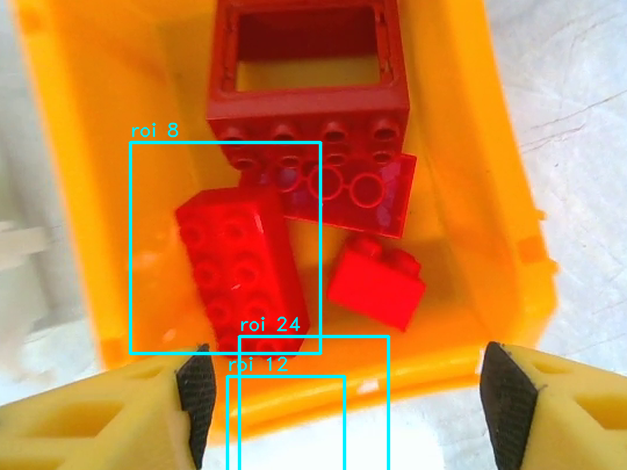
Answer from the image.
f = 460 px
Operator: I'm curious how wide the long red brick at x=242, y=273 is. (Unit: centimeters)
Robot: 3.6 centimeters
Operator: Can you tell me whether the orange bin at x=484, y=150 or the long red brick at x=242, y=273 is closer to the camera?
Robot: The orange bin
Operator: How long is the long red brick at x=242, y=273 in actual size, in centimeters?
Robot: 6.4 centimeters
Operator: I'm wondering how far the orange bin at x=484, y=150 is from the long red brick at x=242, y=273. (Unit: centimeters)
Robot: 9.0 centimeters
